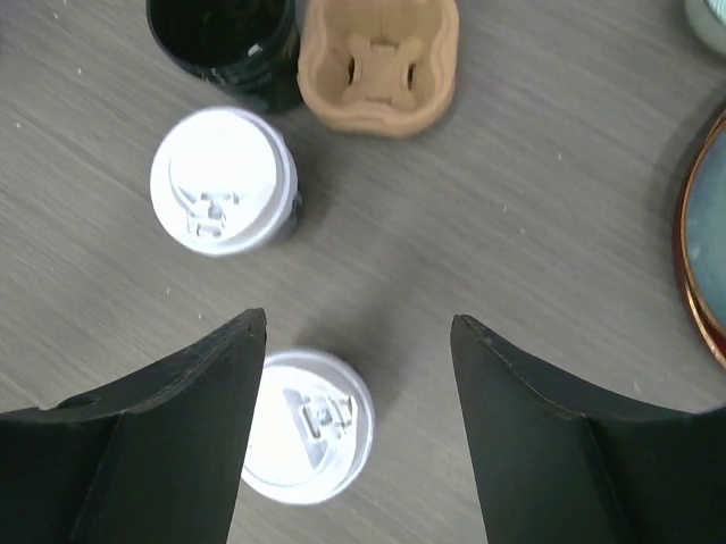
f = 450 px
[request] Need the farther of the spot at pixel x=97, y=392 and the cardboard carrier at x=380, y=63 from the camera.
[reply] I think the cardboard carrier at x=380, y=63.
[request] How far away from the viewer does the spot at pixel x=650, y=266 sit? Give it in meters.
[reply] Around 0.329 m.
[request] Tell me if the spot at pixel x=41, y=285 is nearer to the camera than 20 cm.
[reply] no
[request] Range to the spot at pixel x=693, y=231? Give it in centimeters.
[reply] It's roughly 29.5 cm from the lens.
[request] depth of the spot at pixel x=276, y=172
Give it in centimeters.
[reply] It's roughly 25.7 cm from the lens.
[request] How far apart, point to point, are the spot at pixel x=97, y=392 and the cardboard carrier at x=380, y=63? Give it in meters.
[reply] I'd say 0.316 m.
